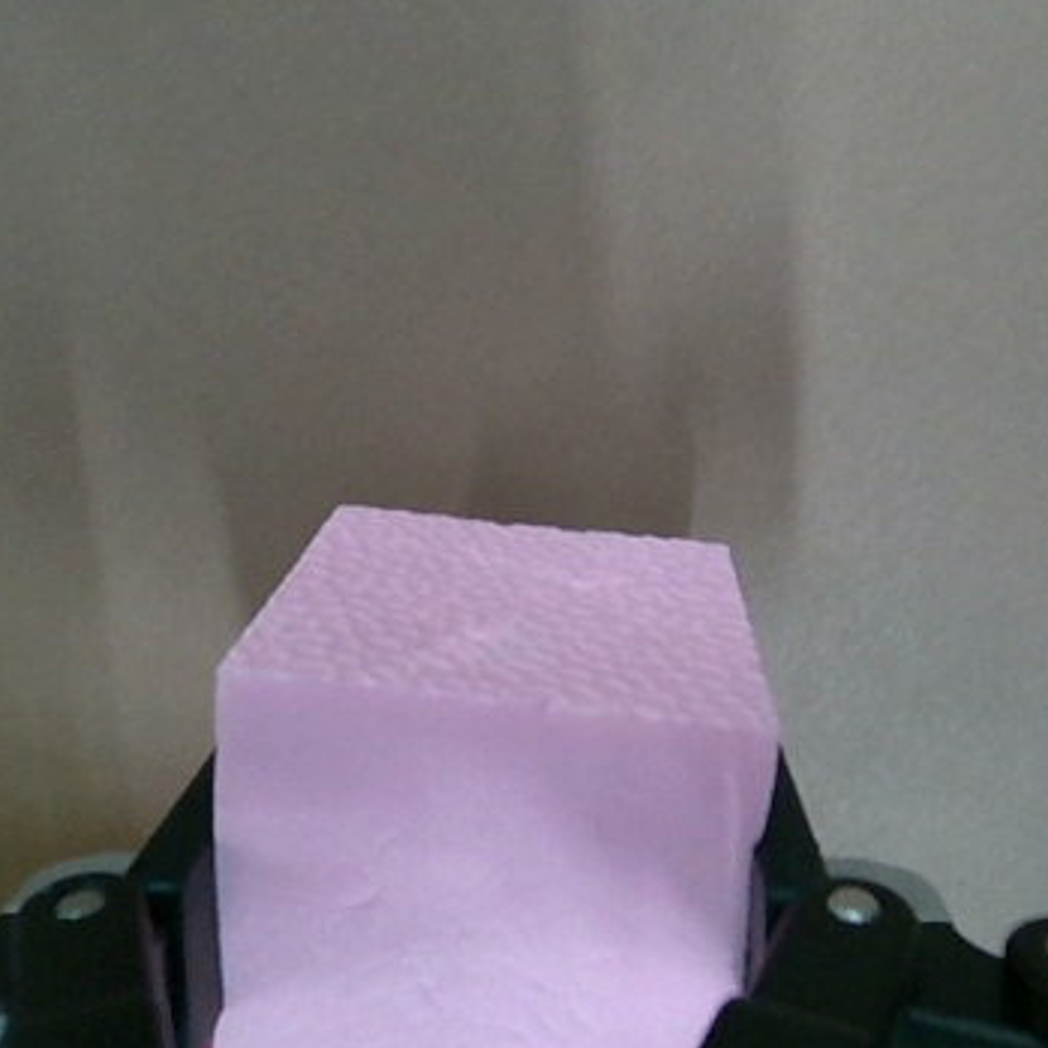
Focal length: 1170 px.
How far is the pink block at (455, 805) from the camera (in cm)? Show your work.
True span ~ 5.9 cm
Edges: (216, 804), (763, 808)
Apparent span = sqrt((763 - 216)**2 + (808 - 804)**2) = 547 px
Distance = focal length * true span / apparent span = 1170 * 5.9 / 547 = 12.6 cm
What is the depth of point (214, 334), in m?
0.19
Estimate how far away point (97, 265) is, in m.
0.19
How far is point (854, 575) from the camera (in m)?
0.19
